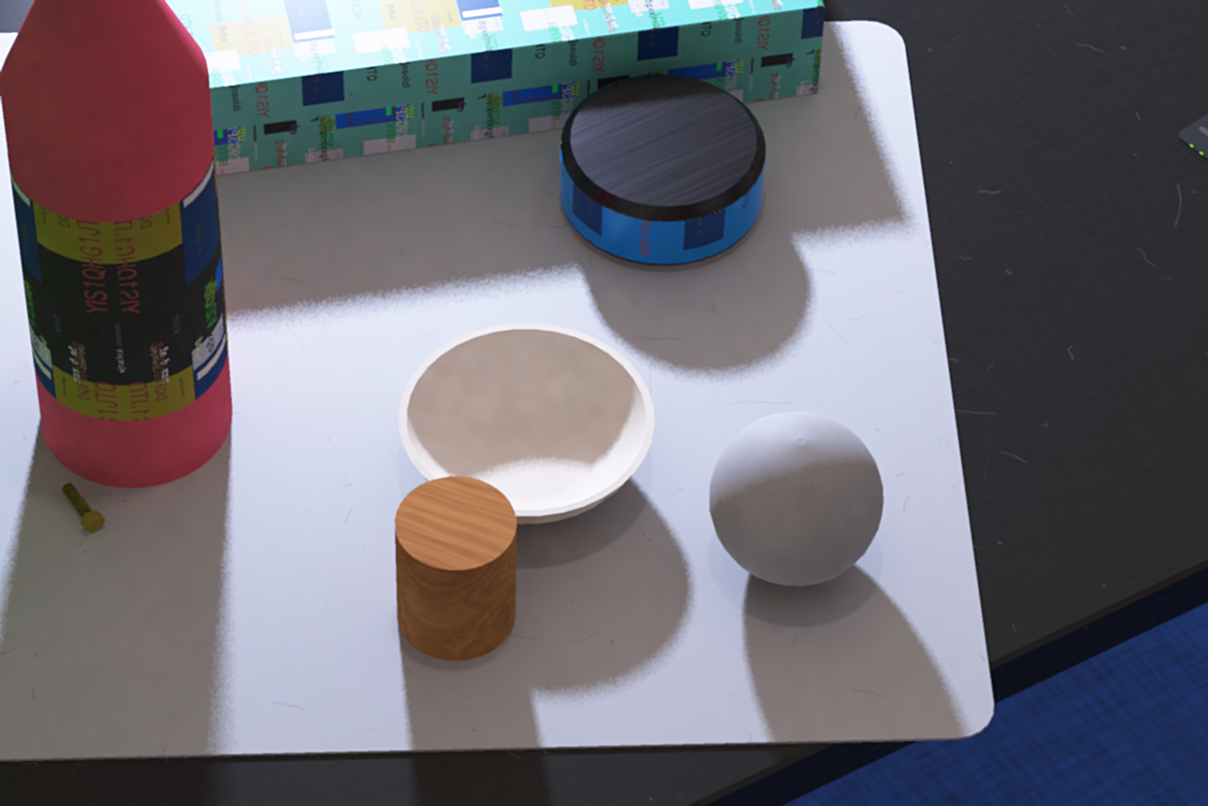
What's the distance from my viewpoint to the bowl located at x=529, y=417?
~5.2 ft.

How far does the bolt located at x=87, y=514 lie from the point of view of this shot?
~5.1 ft.

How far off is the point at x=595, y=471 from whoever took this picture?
~5.2 ft.

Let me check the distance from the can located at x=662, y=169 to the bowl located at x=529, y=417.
~0.4 ft.

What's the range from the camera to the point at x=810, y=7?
~5.5 ft.

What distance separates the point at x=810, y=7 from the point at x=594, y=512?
~0.8 ft.

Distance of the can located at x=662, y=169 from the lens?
~5.4 ft.

